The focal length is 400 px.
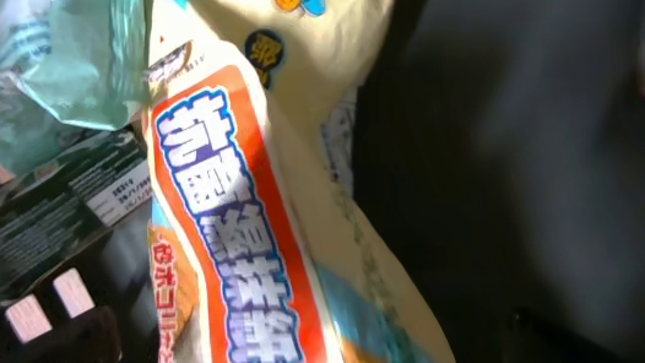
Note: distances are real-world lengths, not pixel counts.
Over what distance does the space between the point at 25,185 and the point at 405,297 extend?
0.121 meters

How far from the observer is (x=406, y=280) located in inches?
4.58

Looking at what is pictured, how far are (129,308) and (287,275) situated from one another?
0.488 ft

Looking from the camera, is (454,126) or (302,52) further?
(454,126)

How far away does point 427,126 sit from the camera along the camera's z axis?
0.155 metres

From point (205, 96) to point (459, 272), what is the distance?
12.6cm

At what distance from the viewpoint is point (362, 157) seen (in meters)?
0.164

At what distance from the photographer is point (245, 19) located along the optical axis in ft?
0.351

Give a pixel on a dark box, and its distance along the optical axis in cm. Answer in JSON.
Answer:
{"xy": [47, 220], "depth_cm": 11.9}

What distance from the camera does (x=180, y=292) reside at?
12.8 cm

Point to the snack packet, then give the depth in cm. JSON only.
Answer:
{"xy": [233, 238], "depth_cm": 11.0}

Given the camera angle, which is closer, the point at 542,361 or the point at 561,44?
the point at 542,361

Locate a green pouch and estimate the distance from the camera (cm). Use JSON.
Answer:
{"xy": [71, 54], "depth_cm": 10.0}

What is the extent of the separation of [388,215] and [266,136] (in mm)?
84

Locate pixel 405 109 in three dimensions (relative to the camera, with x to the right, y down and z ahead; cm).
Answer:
(3.2, -2.7, 15.5)

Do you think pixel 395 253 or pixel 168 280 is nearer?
pixel 168 280

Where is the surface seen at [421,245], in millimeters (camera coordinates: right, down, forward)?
(42, 27, 170)

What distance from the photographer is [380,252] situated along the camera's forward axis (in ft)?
0.370

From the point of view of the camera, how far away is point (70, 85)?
0.331 feet

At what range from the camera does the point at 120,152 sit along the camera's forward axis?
0.425ft
